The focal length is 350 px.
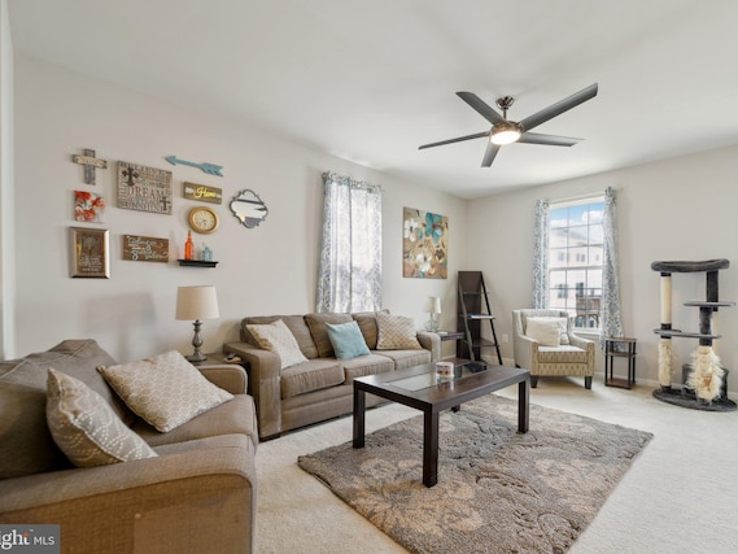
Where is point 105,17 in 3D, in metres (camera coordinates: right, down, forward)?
(-1.49, -1.48, 2.08)

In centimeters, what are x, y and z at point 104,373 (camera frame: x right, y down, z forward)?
(-130, 47, 181)

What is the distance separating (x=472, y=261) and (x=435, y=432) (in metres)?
4.21

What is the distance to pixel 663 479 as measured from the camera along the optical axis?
80.6 inches

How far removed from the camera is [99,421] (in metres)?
1.18

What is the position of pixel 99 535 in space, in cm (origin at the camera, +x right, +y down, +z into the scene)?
(-70, 68, 96)

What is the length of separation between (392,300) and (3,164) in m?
3.74

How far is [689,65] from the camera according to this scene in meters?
2.24

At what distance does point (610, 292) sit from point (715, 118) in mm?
2032

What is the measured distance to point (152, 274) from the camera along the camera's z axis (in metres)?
2.97

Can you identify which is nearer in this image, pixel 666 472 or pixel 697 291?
pixel 666 472

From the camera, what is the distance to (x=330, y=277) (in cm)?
400

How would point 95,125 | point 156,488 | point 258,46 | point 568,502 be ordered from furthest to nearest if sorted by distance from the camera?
point 95,125 > point 258,46 > point 568,502 > point 156,488

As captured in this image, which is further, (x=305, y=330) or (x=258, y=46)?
(x=305, y=330)

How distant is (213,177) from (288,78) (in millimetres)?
1200

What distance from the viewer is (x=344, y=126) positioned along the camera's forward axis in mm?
3335

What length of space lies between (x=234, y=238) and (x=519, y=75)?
274 cm

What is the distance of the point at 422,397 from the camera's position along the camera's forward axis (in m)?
2.13

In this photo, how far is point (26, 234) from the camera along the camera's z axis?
249 cm

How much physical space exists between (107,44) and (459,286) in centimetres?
477

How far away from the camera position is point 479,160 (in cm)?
405

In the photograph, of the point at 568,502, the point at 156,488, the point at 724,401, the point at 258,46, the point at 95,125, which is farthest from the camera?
the point at 724,401

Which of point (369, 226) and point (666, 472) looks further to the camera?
point (369, 226)
